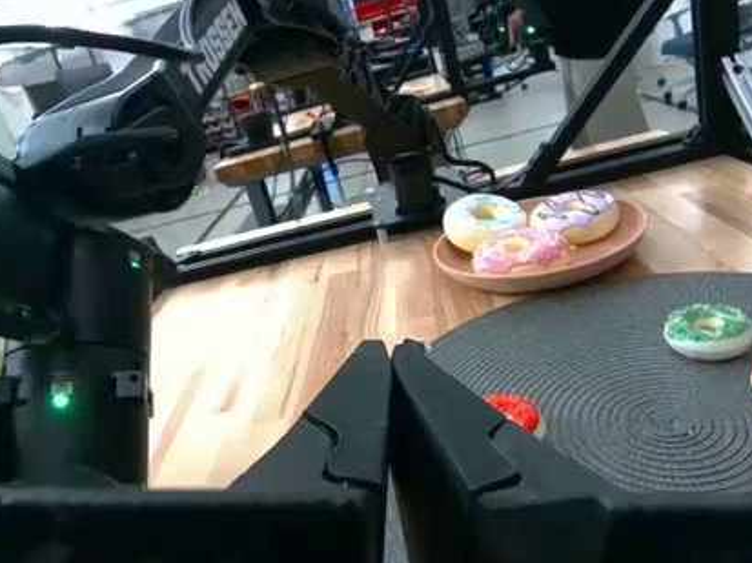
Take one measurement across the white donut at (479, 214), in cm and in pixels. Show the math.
True span ≈ 8.2 cm
Edge pixels: (446, 235), (513, 201)
Apparent span = √((513 − 446)² + (235 − 201)²) = 75 px
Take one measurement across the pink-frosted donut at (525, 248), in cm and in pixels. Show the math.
True span ≈ 8.2 cm
Edge pixels: (474, 251), (567, 251)
Apparent span = 567 − 474 = 93 px
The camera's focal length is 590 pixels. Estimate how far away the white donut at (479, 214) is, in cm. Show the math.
Distance from the camera = focal length × true span / apparent span = 590 × 8.2 / 75 = 64.5 cm
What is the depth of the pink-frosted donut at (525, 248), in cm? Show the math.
Distance from the camera = focal length × true span / apparent span = 590 × 8.2 / 93 = 52.0 cm
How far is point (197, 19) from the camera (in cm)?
36.3
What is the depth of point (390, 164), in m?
0.74
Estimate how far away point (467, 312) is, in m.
0.52
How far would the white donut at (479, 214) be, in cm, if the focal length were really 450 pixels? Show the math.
Distance from the camera = focal length × true span / apparent span = 450 × 8.2 / 75 = 49.2 cm
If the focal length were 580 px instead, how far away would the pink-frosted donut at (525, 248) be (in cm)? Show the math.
Distance from the camera = focal length × true span / apparent span = 580 × 8.2 / 93 = 51.1 cm
